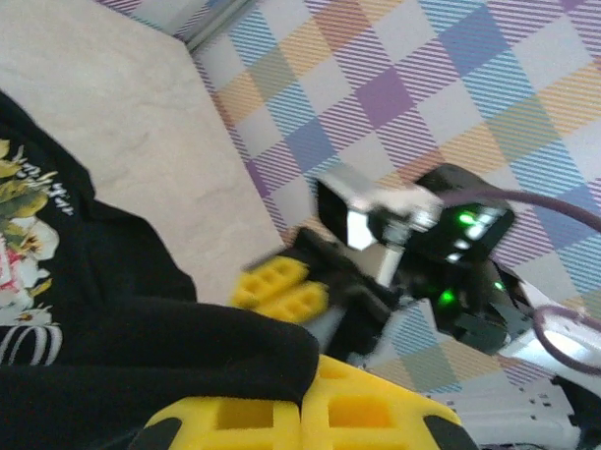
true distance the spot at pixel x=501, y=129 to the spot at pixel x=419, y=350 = 0.454 meters
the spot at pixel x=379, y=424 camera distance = 0.070 meters
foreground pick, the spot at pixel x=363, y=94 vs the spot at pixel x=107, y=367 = the spot at pixel x=107, y=367
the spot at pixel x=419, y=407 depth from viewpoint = 0.065 meters
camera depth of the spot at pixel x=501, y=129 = 0.680 meters
